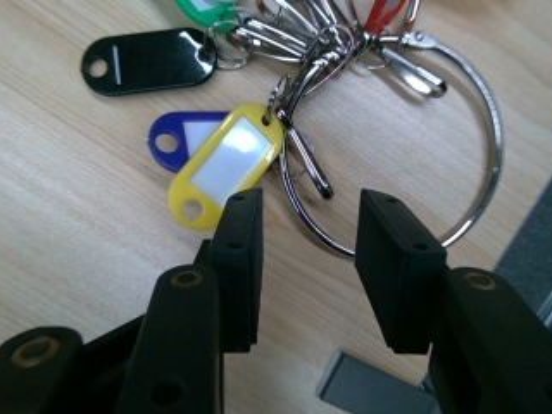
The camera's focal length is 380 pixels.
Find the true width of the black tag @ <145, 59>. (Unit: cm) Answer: 2.0 cm or so.
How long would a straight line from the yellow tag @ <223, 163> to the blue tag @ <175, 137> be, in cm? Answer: ~2.1 cm
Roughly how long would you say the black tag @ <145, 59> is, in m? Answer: Looks like 0.048 m.
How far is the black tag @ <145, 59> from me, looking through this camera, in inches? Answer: 5.2 in from the camera.
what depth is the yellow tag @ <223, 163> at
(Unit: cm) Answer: I'd estimate 13.3 cm.
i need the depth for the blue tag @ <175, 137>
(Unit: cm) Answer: Somewhere near 13.7 cm.
